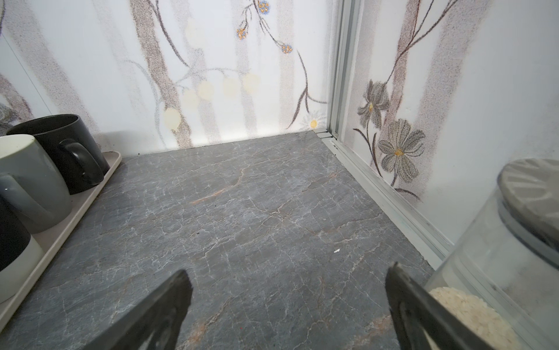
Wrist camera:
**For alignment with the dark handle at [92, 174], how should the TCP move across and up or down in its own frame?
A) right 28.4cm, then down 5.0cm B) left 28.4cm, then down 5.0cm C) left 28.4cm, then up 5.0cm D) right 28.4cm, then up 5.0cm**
B

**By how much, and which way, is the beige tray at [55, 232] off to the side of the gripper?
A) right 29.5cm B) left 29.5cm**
B

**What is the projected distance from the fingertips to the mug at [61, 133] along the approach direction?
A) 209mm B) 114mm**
A

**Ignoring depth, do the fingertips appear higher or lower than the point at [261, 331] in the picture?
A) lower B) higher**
B

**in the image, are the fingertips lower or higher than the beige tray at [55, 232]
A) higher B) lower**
B

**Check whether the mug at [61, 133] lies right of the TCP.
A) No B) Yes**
A

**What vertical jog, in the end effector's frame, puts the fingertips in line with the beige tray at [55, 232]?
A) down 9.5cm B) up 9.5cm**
A

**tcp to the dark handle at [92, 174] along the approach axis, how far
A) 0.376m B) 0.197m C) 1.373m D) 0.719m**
B

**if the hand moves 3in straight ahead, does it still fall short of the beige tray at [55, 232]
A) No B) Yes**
B

